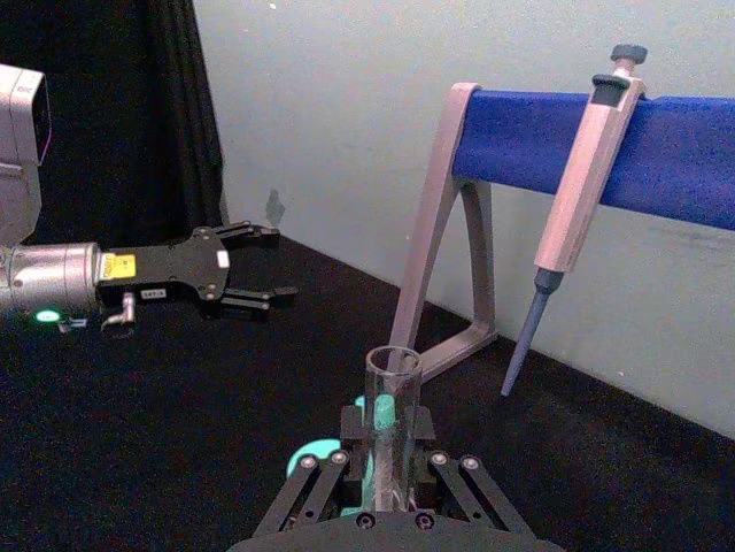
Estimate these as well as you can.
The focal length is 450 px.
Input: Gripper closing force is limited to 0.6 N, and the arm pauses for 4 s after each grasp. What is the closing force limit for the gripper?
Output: 0.6 N
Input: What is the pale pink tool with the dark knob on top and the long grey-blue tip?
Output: It looks like a pipette, the kind used in labs to transfer small amounts of liquid.
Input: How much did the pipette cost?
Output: I can't tell the pipette's price from a photo.
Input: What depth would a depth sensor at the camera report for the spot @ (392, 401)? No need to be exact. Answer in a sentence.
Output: The depth of the spot @ (392, 401) is 13 centimetres.
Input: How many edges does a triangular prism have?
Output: A triangular prism has nine edges.
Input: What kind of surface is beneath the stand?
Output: It is a flat, black surface that looks like it is covered in dark cloth.
